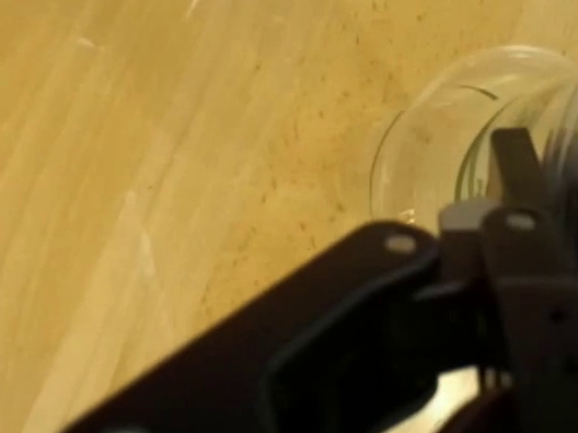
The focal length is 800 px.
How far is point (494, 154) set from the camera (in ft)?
0.503

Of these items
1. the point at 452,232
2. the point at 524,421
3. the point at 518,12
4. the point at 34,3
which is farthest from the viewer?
the point at 518,12

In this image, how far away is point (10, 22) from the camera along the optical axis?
319 mm

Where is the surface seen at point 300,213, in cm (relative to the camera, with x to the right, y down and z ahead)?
(0.5, -0.1, 34.8)

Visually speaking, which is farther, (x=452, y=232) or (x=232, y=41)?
(x=232, y=41)

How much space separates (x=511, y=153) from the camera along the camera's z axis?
151mm

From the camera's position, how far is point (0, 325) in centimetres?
32.6

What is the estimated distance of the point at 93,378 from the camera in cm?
33.5

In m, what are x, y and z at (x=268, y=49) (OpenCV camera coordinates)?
(-0.008, -0.071, 0.340)

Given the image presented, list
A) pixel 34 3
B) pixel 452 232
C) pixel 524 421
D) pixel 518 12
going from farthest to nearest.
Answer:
pixel 518 12 > pixel 34 3 > pixel 452 232 > pixel 524 421

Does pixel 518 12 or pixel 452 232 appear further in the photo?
pixel 518 12

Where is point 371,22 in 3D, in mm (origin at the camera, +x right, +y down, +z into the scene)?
(36, -86, 349)

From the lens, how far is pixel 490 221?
0.125 metres

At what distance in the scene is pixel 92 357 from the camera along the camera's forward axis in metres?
0.334

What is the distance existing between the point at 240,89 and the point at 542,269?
9.71 inches

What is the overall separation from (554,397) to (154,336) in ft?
0.896

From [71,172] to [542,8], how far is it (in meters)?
0.224

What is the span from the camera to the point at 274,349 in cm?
9.9

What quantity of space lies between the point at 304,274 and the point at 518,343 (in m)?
0.035

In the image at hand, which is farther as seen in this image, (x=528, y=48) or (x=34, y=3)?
(x=528, y=48)

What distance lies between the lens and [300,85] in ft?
1.129

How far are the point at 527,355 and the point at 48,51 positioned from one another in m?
0.275
